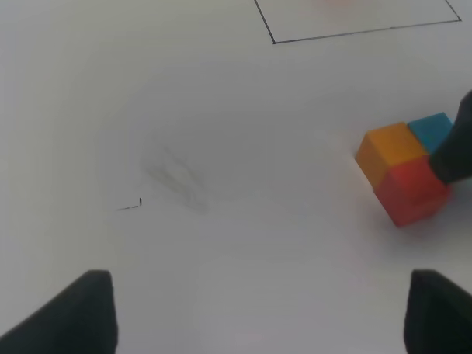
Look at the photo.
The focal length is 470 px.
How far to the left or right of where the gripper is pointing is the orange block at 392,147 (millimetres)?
right: 113
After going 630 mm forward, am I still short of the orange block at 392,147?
No.
